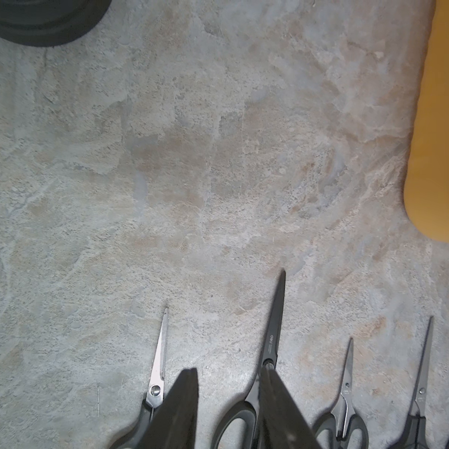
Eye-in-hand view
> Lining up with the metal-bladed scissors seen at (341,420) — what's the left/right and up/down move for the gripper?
10cm right, 16cm down
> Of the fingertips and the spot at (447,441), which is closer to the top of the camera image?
the fingertips
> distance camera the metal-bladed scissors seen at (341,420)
~23cm
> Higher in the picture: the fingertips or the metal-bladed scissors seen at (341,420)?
the fingertips
